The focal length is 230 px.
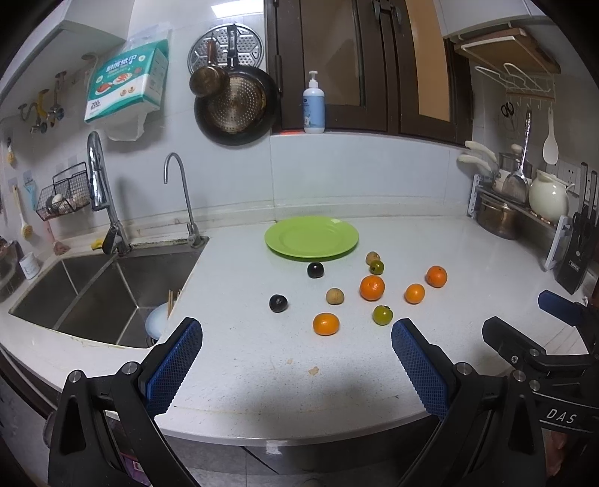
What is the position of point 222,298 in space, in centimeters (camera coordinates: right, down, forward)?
(-12.8, 7.6, 37.5)

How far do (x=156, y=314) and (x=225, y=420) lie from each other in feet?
1.43

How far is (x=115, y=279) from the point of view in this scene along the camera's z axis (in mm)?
544

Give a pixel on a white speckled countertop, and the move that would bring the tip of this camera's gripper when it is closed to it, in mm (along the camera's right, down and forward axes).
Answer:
(262, 360), offset (-43, 99, 136)

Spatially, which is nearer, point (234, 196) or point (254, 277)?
point (254, 277)

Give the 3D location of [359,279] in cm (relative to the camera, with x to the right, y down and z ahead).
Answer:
(11.4, 4.6, 40.8)

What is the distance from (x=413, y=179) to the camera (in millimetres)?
640

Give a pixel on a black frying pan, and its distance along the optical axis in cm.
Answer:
[236,109], 47.4 cm

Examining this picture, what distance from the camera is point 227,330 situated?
0.31 meters

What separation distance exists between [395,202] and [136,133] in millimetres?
798

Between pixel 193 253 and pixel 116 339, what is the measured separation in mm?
376

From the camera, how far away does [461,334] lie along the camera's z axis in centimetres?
26.6

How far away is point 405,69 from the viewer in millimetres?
507

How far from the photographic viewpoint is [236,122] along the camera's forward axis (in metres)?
0.49

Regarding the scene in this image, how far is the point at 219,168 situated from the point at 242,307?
1.383ft

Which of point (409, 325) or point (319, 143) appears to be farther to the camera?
point (319, 143)

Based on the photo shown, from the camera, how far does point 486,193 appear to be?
56.3cm

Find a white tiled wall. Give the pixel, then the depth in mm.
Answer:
(356, 169), 618 mm

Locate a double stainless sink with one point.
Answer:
(86,296)

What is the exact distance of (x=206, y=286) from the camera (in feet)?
1.33

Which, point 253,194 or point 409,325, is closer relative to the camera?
point 409,325
